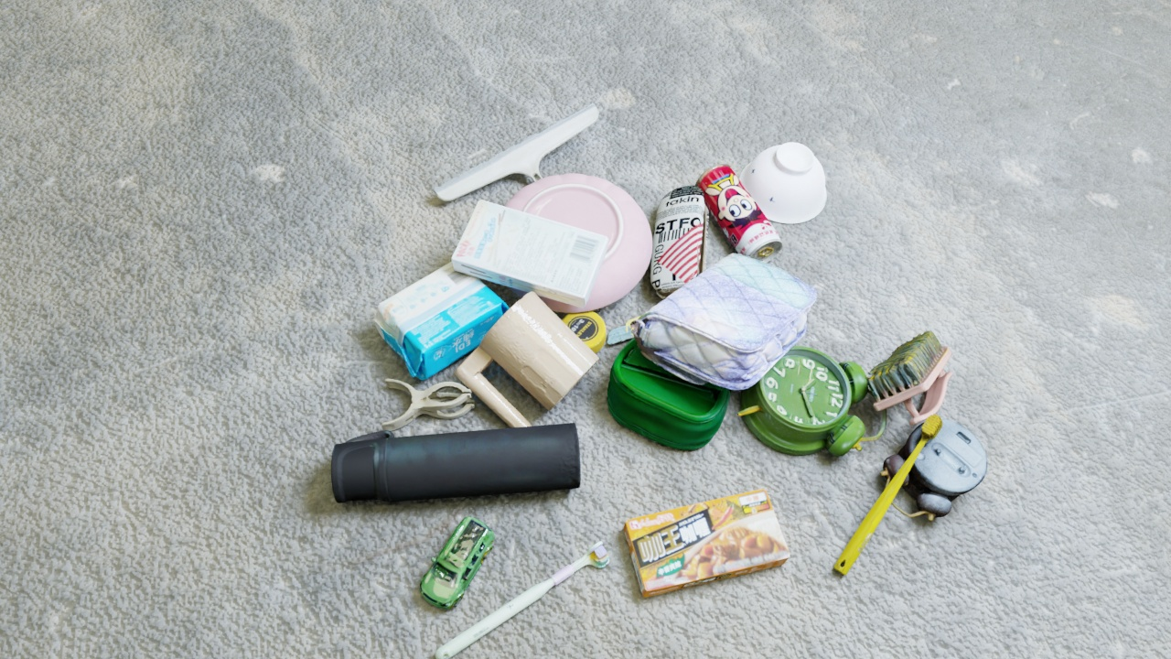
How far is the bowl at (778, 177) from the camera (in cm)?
109.3
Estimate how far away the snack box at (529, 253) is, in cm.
93.4
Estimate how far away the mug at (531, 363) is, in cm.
90.3
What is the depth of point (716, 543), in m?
0.832
